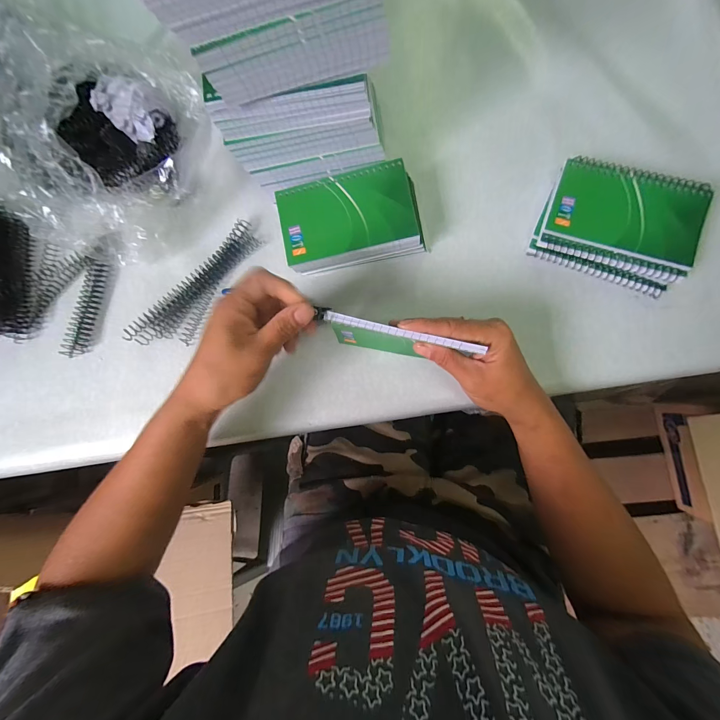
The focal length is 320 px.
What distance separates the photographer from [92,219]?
0.331 metres

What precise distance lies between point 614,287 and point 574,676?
31.2cm

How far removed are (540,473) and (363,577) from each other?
0.171m

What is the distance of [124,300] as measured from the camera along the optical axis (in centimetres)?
37.4

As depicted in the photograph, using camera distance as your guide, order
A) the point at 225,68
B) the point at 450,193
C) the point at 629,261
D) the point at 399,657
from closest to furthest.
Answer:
the point at 399,657
the point at 225,68
the point at 629,261
the point at 450,193

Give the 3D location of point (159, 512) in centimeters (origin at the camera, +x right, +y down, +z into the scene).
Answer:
(-16.2, 12.3, 26.1)

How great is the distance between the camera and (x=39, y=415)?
360 mm

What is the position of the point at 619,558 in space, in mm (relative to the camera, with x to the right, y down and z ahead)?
(203, 155, 252)

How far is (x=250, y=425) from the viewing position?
328mm

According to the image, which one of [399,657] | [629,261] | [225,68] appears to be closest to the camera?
[399,657]

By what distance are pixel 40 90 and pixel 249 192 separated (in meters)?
0.191

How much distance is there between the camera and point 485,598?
0.790 feet

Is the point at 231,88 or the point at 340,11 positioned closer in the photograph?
the point at 340,11

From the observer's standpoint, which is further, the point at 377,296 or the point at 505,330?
the point at 377,296

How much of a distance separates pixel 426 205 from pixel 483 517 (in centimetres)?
36.6

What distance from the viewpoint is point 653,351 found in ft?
1.001

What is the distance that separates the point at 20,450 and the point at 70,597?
22.6 cm

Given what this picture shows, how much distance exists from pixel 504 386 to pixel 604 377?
0.409 ft

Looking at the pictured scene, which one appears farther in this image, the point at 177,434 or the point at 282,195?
the point at 282,195

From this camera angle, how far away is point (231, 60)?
222mm

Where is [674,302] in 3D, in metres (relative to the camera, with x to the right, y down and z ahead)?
(0.299, -0.055, 0.307)

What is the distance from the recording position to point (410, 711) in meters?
0.178

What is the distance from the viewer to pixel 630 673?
214 mm
